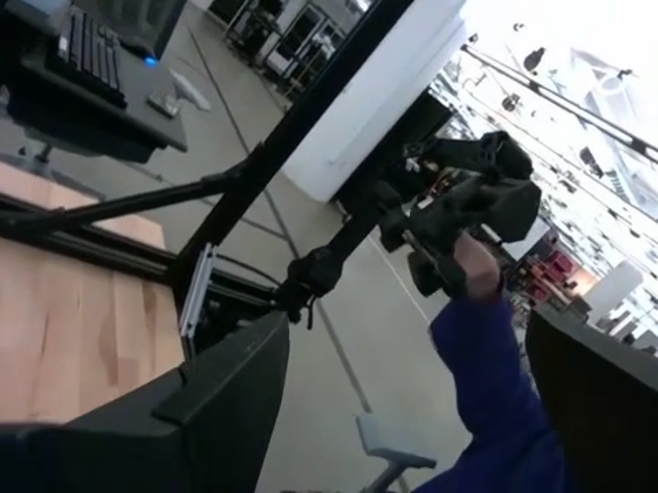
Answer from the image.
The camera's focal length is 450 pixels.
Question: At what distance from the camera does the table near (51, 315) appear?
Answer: 57.6 centimeters

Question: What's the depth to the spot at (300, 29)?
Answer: 497.6 centimeters

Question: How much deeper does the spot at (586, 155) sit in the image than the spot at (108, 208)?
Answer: 317.5 centimeters

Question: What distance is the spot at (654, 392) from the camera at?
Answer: 6.1 centimeters

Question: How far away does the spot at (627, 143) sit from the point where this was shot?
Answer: 353.2 centimeters

